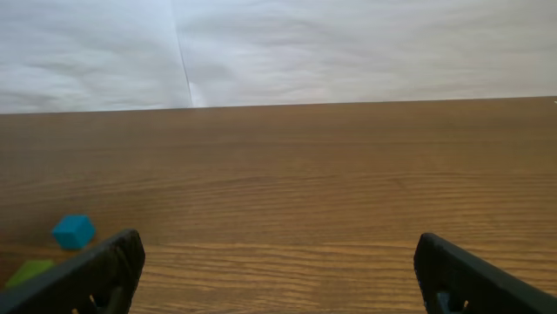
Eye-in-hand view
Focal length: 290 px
fingertip-to-blue cube @ x=75, y=231 lateral offset: 22.5 cm to the left.
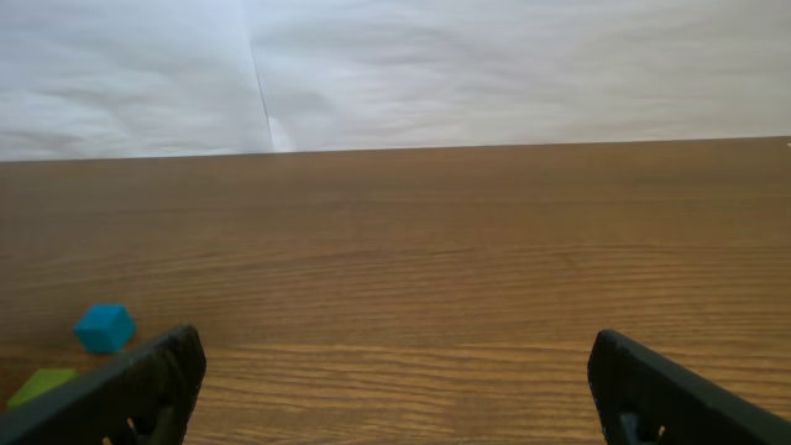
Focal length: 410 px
fingertip-to-blue cube @ x=104, y=328 lateral offset: 22.6 cm to the left.
